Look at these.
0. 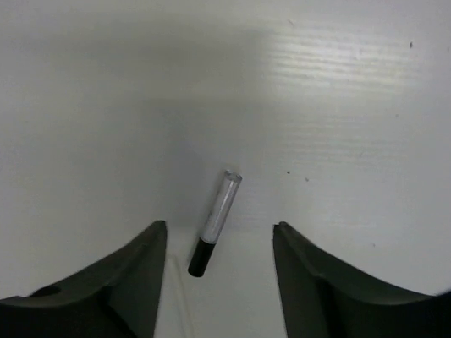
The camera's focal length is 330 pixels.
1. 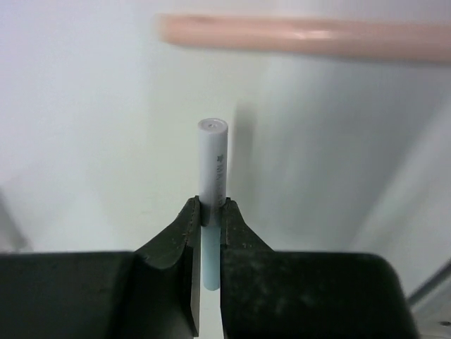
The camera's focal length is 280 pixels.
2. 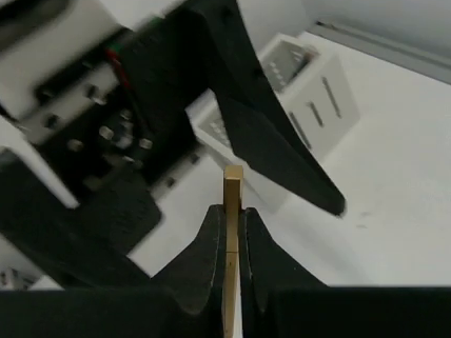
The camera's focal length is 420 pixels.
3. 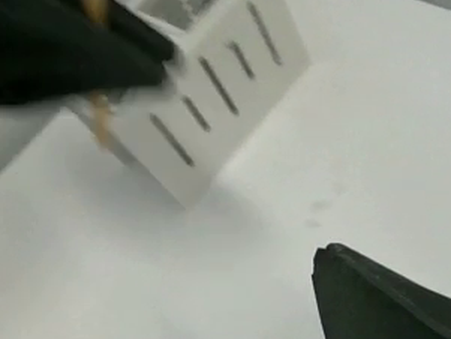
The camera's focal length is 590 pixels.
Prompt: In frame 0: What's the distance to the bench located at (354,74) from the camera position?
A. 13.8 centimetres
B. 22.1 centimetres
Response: B.

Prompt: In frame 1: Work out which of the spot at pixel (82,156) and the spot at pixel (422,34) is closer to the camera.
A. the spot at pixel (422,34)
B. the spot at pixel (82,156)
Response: A.

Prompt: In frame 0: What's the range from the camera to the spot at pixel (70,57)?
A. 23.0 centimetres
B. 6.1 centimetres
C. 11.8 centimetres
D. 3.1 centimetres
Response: A.

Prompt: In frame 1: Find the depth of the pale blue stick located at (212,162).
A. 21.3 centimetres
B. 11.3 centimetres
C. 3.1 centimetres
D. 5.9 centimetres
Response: B.

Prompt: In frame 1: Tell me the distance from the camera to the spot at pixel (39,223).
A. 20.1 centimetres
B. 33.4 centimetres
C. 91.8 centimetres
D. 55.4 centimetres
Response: B.

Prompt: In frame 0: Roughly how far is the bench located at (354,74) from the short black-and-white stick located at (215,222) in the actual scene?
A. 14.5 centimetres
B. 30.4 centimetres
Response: A.

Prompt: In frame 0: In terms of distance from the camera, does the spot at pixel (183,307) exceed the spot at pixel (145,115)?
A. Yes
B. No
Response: A.

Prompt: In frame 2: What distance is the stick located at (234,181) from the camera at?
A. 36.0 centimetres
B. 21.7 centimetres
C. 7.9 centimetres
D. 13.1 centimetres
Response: D.

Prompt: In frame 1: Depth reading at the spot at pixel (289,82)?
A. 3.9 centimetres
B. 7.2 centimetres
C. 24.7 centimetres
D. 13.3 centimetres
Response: D.

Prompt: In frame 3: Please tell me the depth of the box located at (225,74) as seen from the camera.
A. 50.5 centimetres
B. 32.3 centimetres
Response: A.

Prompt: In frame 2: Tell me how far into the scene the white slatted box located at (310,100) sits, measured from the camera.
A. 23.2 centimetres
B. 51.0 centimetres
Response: B.

